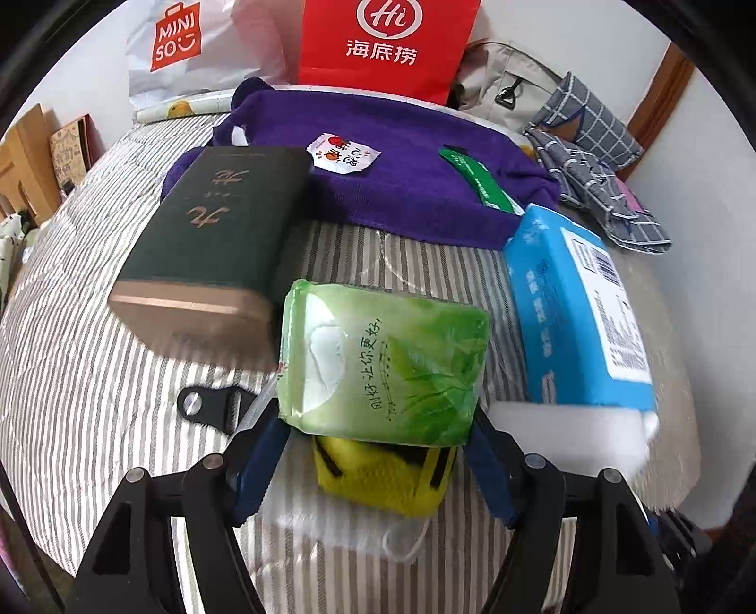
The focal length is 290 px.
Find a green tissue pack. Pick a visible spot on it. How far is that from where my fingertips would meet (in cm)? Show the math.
Where the fingertips would meet: at (372, 403), depth ~ 13.1 cm
Green tissue pack: at (382, 367), depth ~ 9.2 cm
Forward = object depth - fingertip depth = 9.2 - 13.1 = -3.9 cm
Right of the fingertips ~ 0.3 cm
Down from the fingertips ~ -2.2 cm
Distance = sqrt(forward**2 + right**2 + down**2) = sqrt((-3.9)**2 + 0.3**2 + (-2.2)**2) = 4.5 cm
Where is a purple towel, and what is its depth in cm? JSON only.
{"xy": [410, 192], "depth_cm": 18.2}
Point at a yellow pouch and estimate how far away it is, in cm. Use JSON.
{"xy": [405, 480], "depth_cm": 11.4}
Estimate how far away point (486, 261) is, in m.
0.22
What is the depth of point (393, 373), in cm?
9.2
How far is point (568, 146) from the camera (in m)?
0.30
